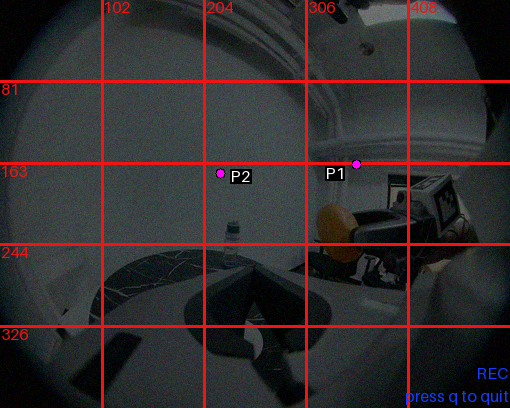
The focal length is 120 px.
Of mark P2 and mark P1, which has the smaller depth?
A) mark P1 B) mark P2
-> B)
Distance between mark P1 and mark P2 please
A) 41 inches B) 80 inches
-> B)
